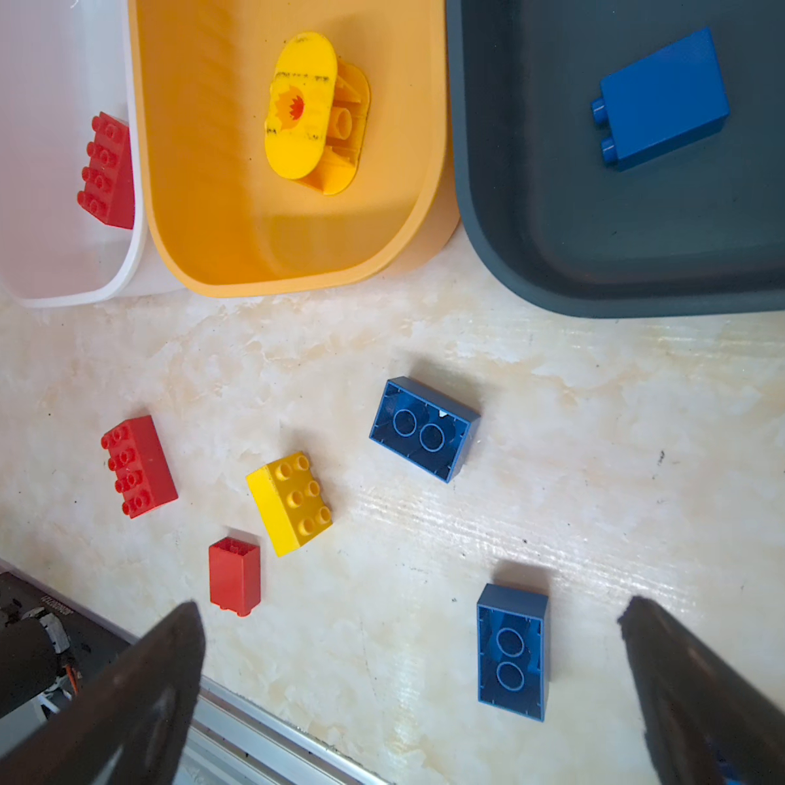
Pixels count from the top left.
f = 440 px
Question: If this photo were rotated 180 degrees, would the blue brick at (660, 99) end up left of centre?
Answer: yes

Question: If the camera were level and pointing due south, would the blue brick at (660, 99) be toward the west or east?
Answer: west

